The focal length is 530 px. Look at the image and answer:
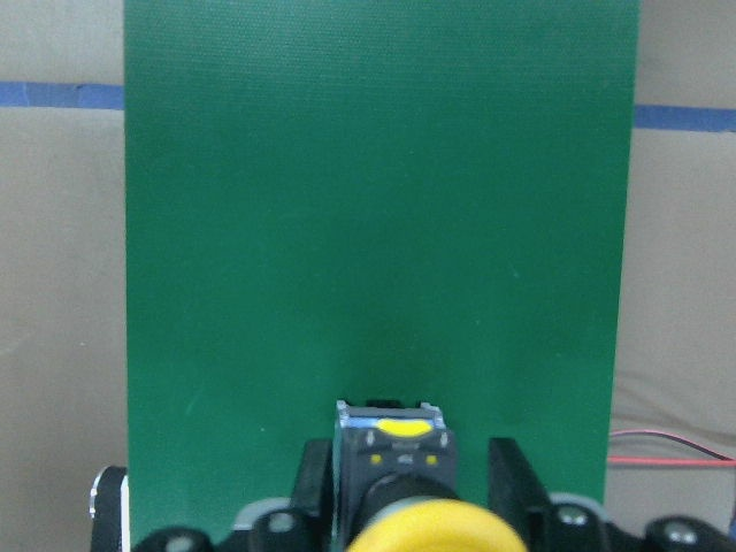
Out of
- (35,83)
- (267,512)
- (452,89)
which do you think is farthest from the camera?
(35,83)

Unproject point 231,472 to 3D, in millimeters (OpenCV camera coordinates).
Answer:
(-43, 61, 166)

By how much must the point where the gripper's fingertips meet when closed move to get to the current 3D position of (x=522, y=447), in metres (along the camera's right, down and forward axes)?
(0.035, -0.004, 0.006)

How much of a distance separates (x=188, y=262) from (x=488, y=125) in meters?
0.097

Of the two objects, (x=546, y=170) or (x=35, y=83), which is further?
(x=35, y=83)

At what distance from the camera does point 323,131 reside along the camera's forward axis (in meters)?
0.156

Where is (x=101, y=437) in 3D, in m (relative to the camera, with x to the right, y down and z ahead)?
(-0.121, 0.073, 0.240)

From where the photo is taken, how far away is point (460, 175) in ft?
0.519

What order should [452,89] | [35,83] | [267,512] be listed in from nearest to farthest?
[267,512]
[452,89]
[35,83]

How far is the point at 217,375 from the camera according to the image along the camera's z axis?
162mm

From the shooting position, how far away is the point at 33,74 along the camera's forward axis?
0.225m

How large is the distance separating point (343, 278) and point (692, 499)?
8.00 inches

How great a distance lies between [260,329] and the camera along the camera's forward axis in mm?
161

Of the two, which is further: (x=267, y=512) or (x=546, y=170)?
(x=546, y=170)

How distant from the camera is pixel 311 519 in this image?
11.4 cm

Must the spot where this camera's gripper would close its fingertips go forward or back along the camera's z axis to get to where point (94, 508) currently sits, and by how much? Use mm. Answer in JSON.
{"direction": "forward", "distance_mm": 35}

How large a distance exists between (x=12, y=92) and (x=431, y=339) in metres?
0.206

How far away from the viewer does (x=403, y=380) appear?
0.164 meters

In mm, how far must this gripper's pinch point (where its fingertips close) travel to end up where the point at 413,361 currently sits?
32

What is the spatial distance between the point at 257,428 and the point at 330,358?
32mm

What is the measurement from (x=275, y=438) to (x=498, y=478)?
0.221 feet

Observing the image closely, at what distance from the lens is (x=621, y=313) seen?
23.6cm

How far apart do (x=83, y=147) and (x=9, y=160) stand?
0.033m

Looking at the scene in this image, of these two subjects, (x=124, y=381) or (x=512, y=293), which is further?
(x=124, y=381)

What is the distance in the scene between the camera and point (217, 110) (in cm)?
15.5

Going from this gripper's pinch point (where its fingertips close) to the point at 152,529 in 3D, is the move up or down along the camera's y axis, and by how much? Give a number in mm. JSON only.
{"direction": "down", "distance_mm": 22}

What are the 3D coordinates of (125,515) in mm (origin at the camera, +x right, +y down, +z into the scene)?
(-77, 76, 168)
